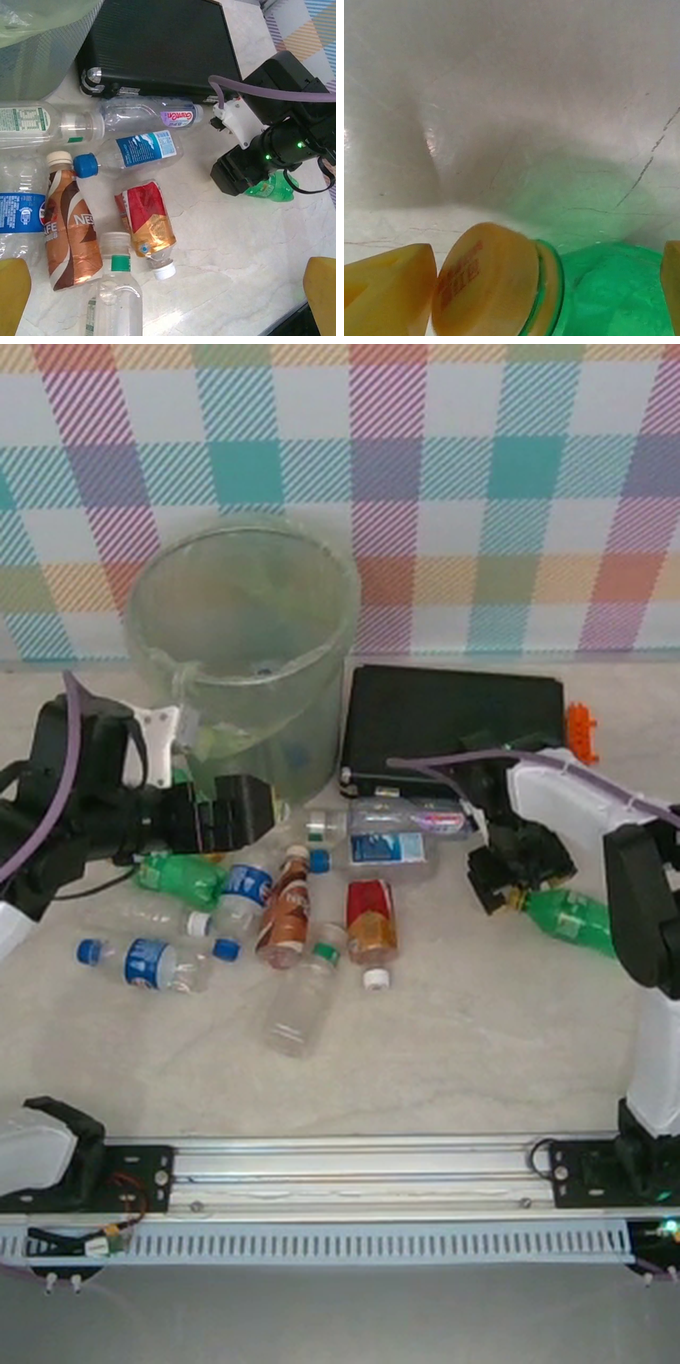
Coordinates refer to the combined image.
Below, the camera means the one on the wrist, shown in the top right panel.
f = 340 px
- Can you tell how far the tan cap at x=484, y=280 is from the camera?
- about 7.6 centimetres
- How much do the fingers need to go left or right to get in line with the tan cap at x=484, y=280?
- left: 1.4 centimetres
